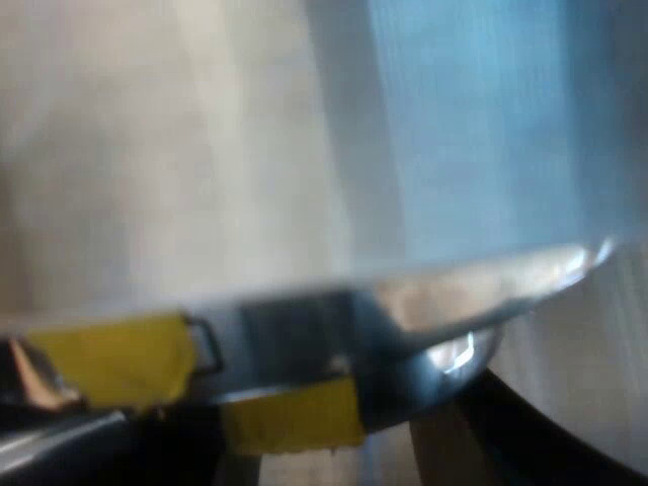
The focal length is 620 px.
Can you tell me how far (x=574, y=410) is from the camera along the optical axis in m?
0.356
